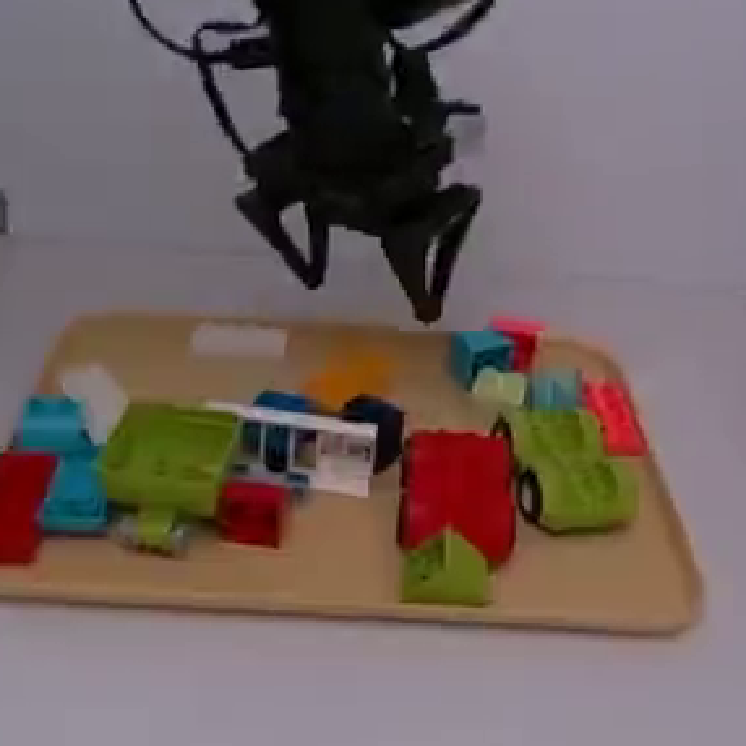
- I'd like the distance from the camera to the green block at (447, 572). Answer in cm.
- Looks like 49.9 cm.
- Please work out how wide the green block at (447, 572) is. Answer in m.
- 0.040 m wide.
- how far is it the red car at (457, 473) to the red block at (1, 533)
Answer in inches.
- I'd say 9.4 in.
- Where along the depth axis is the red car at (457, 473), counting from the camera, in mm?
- The camera is 561 mm from the red car at (457, 473).
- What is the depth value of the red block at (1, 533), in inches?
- Close to 19.9 in.
